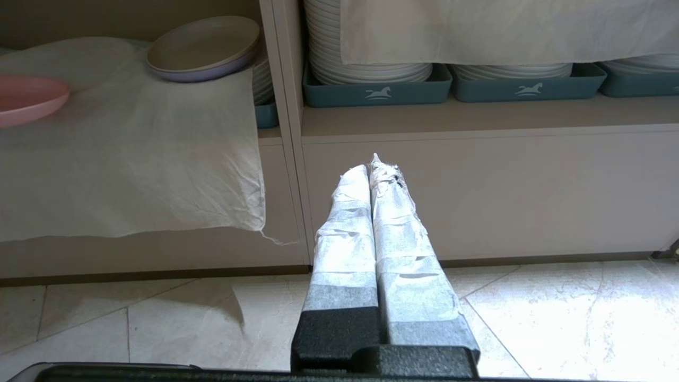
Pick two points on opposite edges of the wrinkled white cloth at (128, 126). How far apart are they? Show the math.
Actual size ≈ 36.4 cm
Opposite edges: (125, 41), (133, 233)
Size in pixels = √((133 - 125)² + (233 - 41)²) = 192 px
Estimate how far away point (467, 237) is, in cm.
72.4
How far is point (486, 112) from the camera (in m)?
0.57
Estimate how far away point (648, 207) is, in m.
0.68
